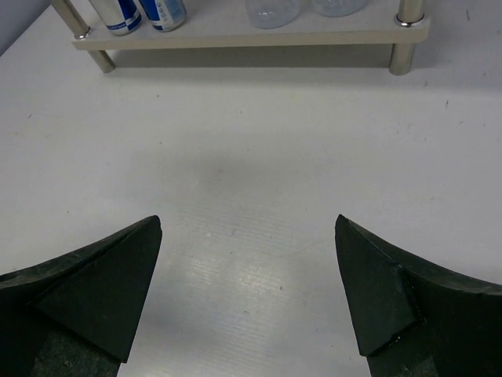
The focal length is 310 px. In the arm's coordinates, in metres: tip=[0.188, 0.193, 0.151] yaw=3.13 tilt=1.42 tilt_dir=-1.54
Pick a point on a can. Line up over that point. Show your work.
Can: at (166, 15)
Spot straight below the gripper: (295, 292)
Offset right in the image ≈ -0.138 m
Offset up in the image ≈ 0.338 m
Image right, in the arm's axes = (cos(yaw), sin(yaw)) = (cos(3.13), sin(3.13)) = (-1.000, 0.012)
Image up, in the arm's axes = (-sin(yaw), cos(yaw)) = (-0.012, -1.000)
Move = offset right × image right + offset up × image up = -0.138 × (-1.000, 0.012) + 0.338 × (-0.012, -1.000) = (0.134, -0.340) m
Goal = tip + move = (0.188, 0.193) + (0.134, -0.340) = (0.322, -0.147) m
Length of the move = √(0.134² + (-0.340)²) = 0.365 m
Lined up already (within 0.02 m)? 0.365 ≥ 0.02, so no
